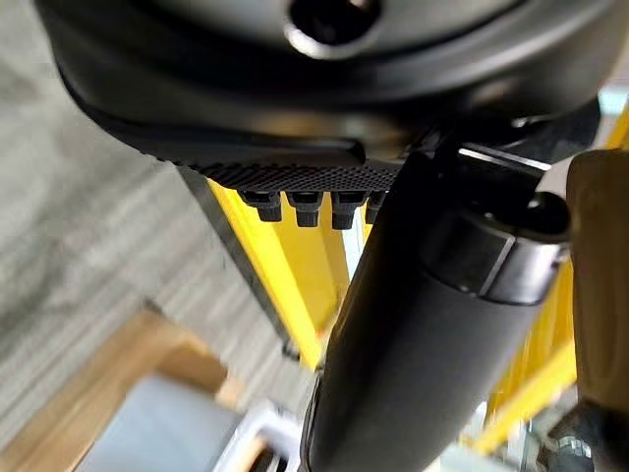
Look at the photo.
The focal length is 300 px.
1. Give the depth of the spot at (377,374) relative to the camera. I need it in centimeters. Return JSON.
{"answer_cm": 6.6}
2. I'm wondering how far the spot at (377,374) is from the spot at (152,309). I need it in centimeters. Return JSON.
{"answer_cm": 90.4}
3. Taking depth into account, what's the distance between the spot at (335,442) and the spot at (304,40)? I need it in centimeters. Return JSON.
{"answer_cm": 9.1}
4. What's the distance to the spot at (335,442) from the camera position? I need it in centimeters. Return JSON.
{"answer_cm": 8.2}
5. If you measured straight from the spot at (151,263) to the spot at (97,164) with a ruler, what would you get? I need it in centimeters. Return JSON.
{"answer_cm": 26.4}
6. I'd like to know which is nearer the camera: the spot at (151,263) or the spot at (304,40). Return JSON.
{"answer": "spot at (304,40)"}
7. Find the distance between the spot at (97,164) and the camera. I need it in centimeters. Return JSON.
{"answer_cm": 62.0}
8. More than 64 cm between the camera and the spot at (152,309)? Return JSON.
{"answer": true}
